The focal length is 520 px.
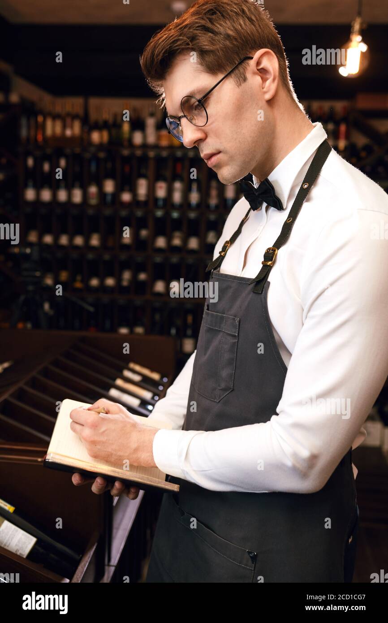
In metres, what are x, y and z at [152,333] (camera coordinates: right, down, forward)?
(-0.41, 0.22, 5.08)

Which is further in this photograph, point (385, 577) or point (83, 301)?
point (83, 301)

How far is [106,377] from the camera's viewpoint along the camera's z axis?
2586 millimetres

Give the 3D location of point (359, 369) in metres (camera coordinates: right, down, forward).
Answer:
(0.26, 0.09, 0.81)

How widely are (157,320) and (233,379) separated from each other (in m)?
4.10

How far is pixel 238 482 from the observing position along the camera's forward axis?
2.97 ft

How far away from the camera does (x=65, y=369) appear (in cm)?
246

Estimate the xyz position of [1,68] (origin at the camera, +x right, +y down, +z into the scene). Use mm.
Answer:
(-2034, -2564, 5465)

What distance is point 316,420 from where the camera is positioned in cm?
83

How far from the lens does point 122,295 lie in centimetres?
500

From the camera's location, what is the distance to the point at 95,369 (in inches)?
103

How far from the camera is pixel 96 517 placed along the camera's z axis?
4.92ft

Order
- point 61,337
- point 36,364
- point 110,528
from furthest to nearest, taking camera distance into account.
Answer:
1. point 61,337
2. point 36,364
3. point 110,528

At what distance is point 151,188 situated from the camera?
4836mm

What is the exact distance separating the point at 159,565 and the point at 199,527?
20 cm

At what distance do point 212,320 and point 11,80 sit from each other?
18.6 feet

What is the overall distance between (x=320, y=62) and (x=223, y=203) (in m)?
1.46

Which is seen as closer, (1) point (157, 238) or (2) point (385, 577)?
(2) point (385, 577)

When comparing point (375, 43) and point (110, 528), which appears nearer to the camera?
point (110, 528)

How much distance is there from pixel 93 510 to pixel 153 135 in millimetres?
3995

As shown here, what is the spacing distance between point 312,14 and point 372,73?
77 cm

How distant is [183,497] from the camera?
3.75 ft

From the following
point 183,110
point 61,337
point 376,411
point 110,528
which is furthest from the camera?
point 376,411
